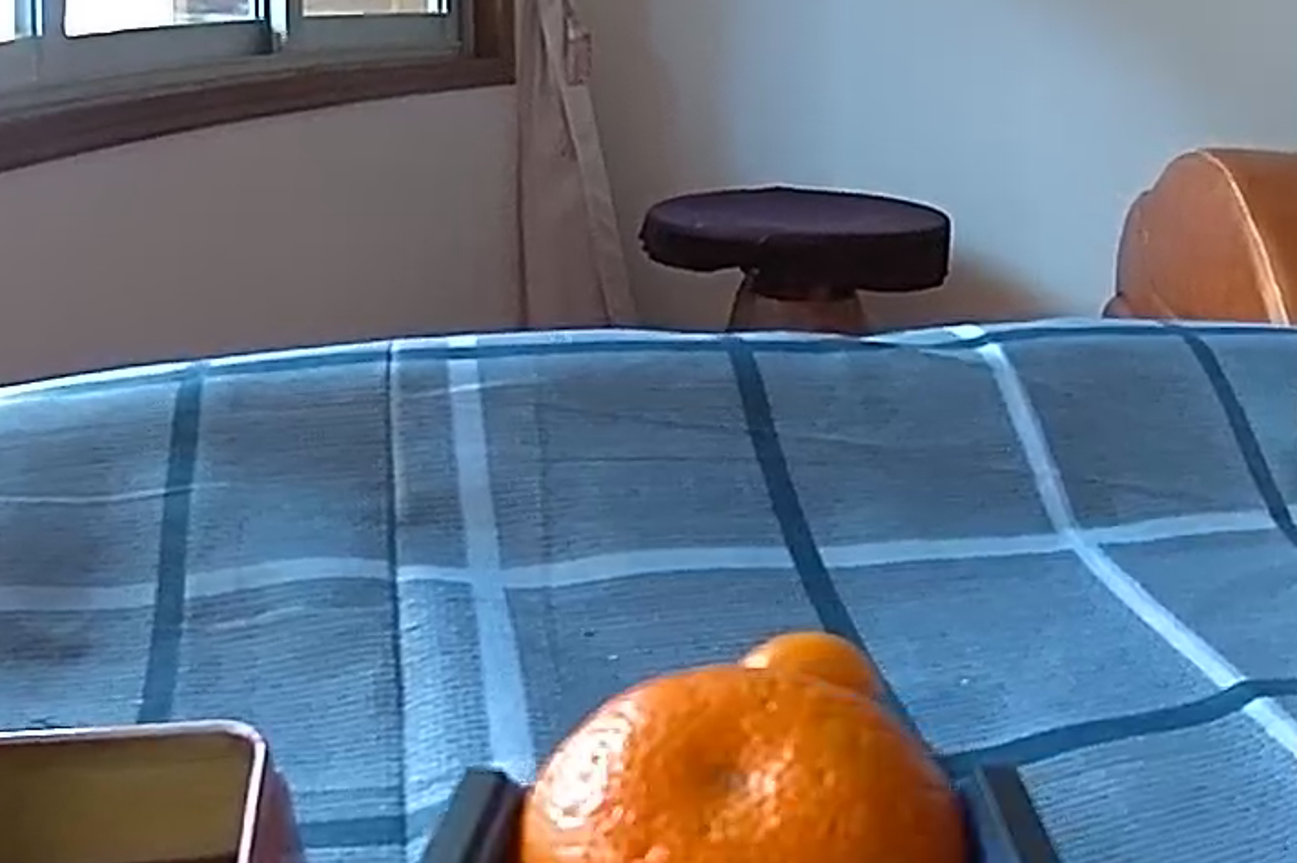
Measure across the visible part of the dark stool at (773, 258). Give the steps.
Actual span ≈ 56.5 cm
Endpoints: (646, 252), (946, 267)
Span in pixels = √((946 − 646)² + (267 − 252)²) = 300 px
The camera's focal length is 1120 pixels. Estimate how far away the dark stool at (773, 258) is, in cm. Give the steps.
Distance = focal length × actual span ÷ span in pixels = 1120 × 56.5 ÷ 300 = 210.9 cm
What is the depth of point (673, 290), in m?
2.434
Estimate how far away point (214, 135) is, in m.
1.419
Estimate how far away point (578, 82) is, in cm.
225.5
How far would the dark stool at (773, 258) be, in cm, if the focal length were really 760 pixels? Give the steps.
Distance = focal length × actual span ÷ span in pixels = 760 × 56.5 ÷ 300 = 143.1 cm
